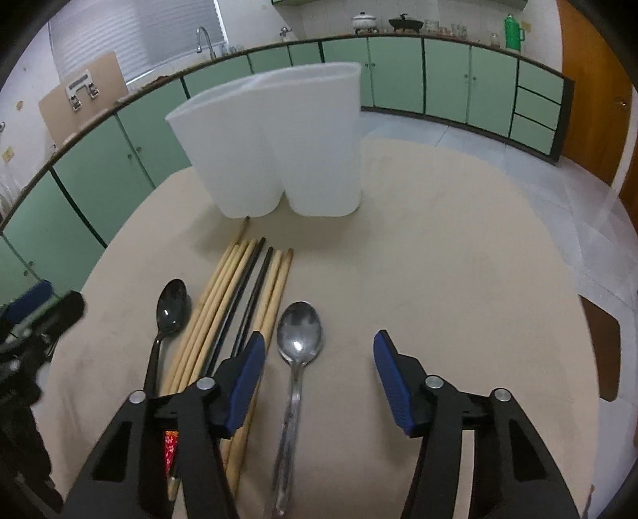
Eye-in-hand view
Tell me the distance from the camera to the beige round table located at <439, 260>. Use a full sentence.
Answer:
In camera coordinates, the beige round table located at <439, 260> has a depth of 15.6 cm.
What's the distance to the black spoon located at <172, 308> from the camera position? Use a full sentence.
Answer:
Relative to the camera, the black spoon located at <172, 308> sits at a depth of 15.9 cm.
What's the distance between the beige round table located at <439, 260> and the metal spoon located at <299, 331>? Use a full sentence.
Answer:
The distance separating the beige round table located at <439, 260> and the metal spoon located at <299, 331> is roughly 10.5 cm.
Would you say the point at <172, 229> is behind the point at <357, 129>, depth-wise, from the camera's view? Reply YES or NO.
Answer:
YES
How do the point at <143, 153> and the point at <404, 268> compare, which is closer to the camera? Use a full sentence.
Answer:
Of the two, the point at <143, 153> and the point at <404, 268>, the one nearest the camera is the point at <404, 268>.
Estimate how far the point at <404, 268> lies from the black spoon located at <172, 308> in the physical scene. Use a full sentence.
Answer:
The real-world distance between the black spoon located at <172, 308> and the point at <404, 268> is approximately 17.0 cm.
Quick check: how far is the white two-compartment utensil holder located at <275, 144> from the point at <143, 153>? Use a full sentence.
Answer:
Measured in 3D, the distance from the white two-compartment utensil holder located at <275, 144> to the point at <143, 153> is 132.6 cm.
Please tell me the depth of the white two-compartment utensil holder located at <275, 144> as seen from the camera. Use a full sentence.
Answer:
From the look of it, the white two-compartment utensil holder located at <275, 144> is 15.3 cm from the camera.
